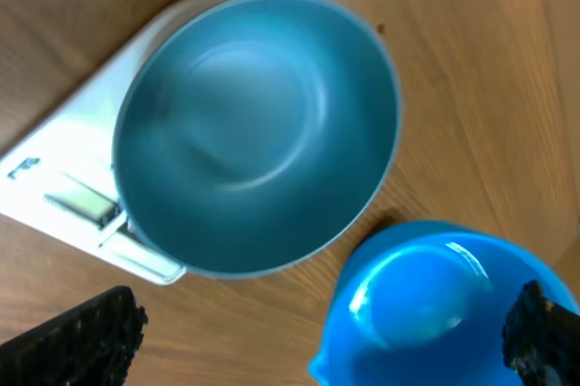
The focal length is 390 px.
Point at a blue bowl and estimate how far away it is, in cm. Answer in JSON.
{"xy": [258, 124], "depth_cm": 27.2}
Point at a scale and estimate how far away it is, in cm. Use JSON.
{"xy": [48, 184], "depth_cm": 23.7}
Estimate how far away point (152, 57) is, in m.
0.158
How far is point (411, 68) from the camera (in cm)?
37.4
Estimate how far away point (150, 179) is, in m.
0.221
